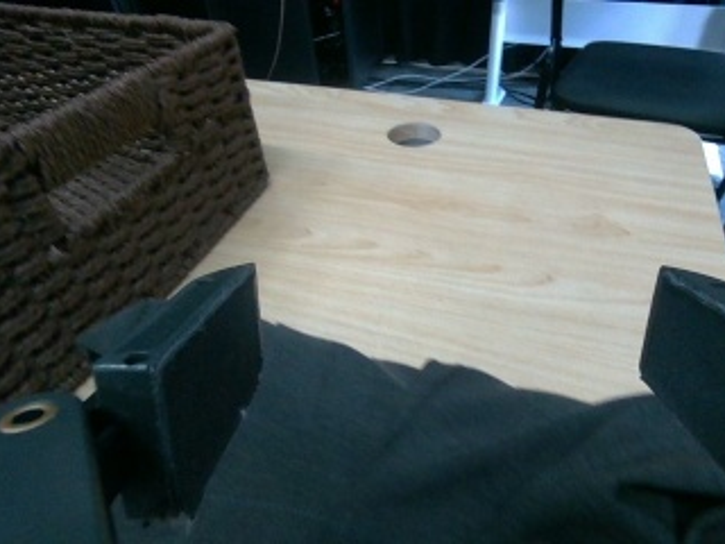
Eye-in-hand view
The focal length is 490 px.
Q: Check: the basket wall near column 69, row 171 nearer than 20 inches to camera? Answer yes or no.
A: Yes.
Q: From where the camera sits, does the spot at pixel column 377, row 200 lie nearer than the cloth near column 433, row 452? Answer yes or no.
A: No.
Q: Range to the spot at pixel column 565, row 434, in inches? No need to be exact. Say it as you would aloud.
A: Seven inches.
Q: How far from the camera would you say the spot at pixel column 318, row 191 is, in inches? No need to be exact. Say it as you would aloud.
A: Sixteen inches.
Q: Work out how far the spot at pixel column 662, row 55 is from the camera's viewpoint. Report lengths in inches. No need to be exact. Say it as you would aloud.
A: Forty inches.
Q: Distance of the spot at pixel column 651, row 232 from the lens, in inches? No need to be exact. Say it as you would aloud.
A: Thirteen inches.
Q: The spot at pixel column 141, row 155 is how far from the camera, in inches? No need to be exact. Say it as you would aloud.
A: Seventeen inches.
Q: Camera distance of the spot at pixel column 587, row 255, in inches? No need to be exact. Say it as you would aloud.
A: Twelve inches.
